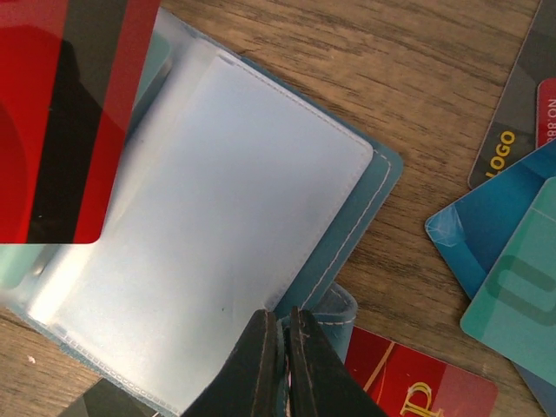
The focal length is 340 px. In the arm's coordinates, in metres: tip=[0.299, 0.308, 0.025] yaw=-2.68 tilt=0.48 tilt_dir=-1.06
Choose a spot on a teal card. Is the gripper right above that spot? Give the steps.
Teal card: at (510, 314)
Going straight down, the gripper lands at: (281, 330)
Offset right in the image ≈ 0.068 m
Offset up in the image ≈ 0.003 m
Image right, in the arm's axes = (cos(yaw), sin(yaw)) = (cos(-2.68), sin(-2.68)) = (-0.895, -0.445)
Image up, in the arm's axes = (-sin(yaw), cos(yaw)) = (0.445, -0.895)
Move = offset right × image right + offset up × image up = 0.068 × (-0.895, -0.445) + 0.003 × (0.445, -0.895) = (-0.060, -0.033) m
New position = tip + move = (0.299, 0.308) + (-0.060, -0.033) = (0.239, 0.275) m
Length of the move = √((-0.060)² + (-0.033)²) = 0.068 m
Lined up (within 0.02 m)? 0.068 ≥ 0.02, so no
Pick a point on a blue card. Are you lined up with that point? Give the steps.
Blue card: at (473, 229)
Going straight down, the gripper lands at: (281, 330)
Offset right in the image ≈ 0.059 m
Offset up in the image ≈ 0.028 m
Image right, in the arm's axes = (cos(yaw), sin(yaw)) = (cos(-2.68), sin(-2.68)) = (-0.895, -0.445)
Image up, in the arm's axes = (-sin(yaw), cos(yaw)) = (0.445, -0.895)
Move = offset right × image right + offset up × image up = 0.059 × (-0.895, -0.445) + 0.028 × (0.445, -0.895) = (-0.040, -0.051) m
New position = tip + move = (0.299, 0.308) + (-0.040, -0.051) = (0.259, 0.257) m
Length of the move = √((-0.040)² + (-0.051)²) = 0.065 m
Lined up (within 0.02 m)? 0.065 ≥ 0.02, so no
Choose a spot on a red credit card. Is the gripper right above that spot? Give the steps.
Red credit card: at (72, 54)
Going straight down, the gripper lands at: (281, 330)
Offset right in the image ≈ -0.044 m
Offset up in the image ≈ 0.067 m
Image right, in the arm's axes = (cos(yaw), sin(yaw)) = (cos(-2.68), sin(-2.68)) = (-0.895, -0.445)
Image up, in the arm's axes = (-sin(yaw), cos(yaw)) = (0.445, -0.895)
Move = offset right × image right + offset up × image up = -0.044 × (-0.895, -0.445) + 0.067 × (0.445, -0.895) = (0.069, -0.040) m
New position = tip + move = (0.299, 0.308) + (0.069, -0.040) = (0.368, 0.268) m
Length of the move = √(0.069² + (-0.040)²) = 0.080 m
Lined up (within 0.02 m)? 0.080 ≥ 0.02, so no
